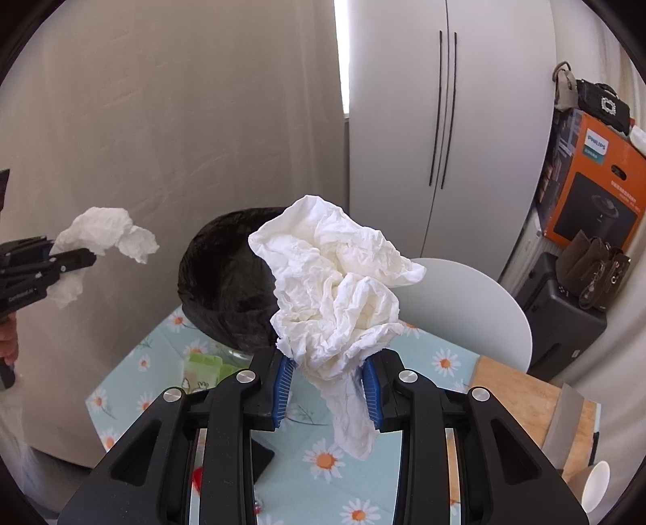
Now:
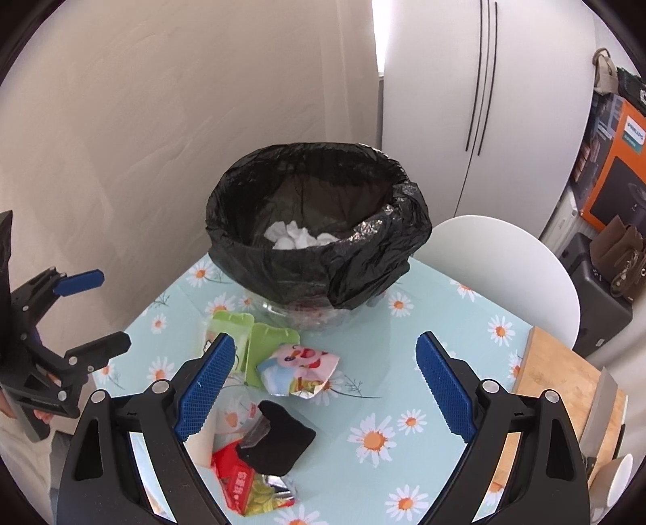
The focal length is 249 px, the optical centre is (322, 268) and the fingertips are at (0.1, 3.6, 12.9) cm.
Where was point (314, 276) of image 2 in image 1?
[257, 331]
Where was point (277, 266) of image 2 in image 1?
[230, 323]
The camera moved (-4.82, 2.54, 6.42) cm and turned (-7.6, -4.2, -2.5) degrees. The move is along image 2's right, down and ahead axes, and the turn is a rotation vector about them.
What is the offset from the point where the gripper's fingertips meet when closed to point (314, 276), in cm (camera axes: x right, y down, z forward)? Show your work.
In image 1: (257, 331)
Lens distortion: too large to triangulate
Depth by eye ≈ 21.1 cm
Right of the camera = (x - centre x) · depth / focal length = (314 - 322) · 21.1 / 249 = -0.7 cm
Down from the camera = (y - centre y) · depth / focal length = (276 - 268) · 21.1 / 249 = 0.7 cm
From the fingertips = (right, down, depth) - fingertips = (-0.7, 0.7, 21.1) - (0.1, 3.6, 12.9) = (-0.8, -2.9, 8.2) cm
Between the fingers? no
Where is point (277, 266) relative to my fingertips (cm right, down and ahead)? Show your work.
In image 1: (230, 323)
Lens distortion: too large to triangulate
Depth by eye ≈ 21.0 cm
Right of the camera = (x - centre x) · depth / focal length = (277 - 322) · 21.0 / 249 = -3.8 cm
Down from the camera = (y - centre y) · depth / focal length = (266 - 268) · 21.0 / 249 = -0.2 cm
From the fingertips = (right, down, depth) - fingertips = (-3.8, -0.2, 21.0) - (0.1, 3.6, 12.9) = (-3.9, -3.8, 8.1) cm
Between the fingers? no
